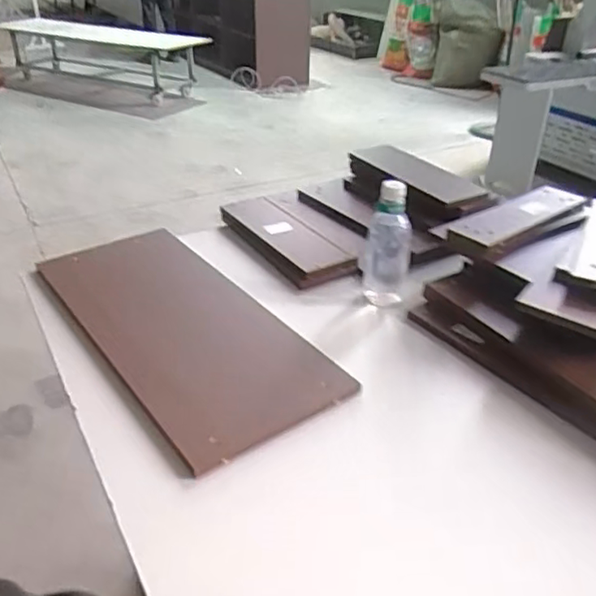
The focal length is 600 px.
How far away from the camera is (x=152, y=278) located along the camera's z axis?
4.210 ft

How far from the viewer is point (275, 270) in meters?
1.31

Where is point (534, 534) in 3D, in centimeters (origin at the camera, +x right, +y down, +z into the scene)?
(30.9, 30.9, 77.9)

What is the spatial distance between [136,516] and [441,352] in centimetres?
59.1

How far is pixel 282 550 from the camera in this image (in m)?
0.78

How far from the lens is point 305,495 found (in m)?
0.82

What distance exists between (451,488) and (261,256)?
26.85 inches

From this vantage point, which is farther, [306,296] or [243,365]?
[306,296]

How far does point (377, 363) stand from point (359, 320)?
0.505ft

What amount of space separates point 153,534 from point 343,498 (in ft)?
0.86

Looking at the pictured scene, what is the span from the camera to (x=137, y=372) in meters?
1.03

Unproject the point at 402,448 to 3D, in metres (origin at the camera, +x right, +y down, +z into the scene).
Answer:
(0.156, 0.225, 0.891)

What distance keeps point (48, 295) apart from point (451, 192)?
1238 millimetres

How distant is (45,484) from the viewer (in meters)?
1.92

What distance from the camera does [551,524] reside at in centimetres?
79.0

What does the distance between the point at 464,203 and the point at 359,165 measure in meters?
0.45

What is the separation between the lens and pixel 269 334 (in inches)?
44.10

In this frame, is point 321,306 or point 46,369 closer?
point 321,306

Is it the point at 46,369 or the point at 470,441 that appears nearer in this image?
the point at 470,441

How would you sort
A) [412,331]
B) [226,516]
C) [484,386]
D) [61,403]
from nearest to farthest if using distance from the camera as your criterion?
[226,516] → [484,386] → [412,331] → [61,403]

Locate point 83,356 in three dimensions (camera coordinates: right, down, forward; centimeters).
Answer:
(-38.2, 10.3, 106.1)

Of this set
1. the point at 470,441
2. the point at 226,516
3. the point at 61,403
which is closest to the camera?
the point at 226,516

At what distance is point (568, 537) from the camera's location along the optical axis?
0.77 metres
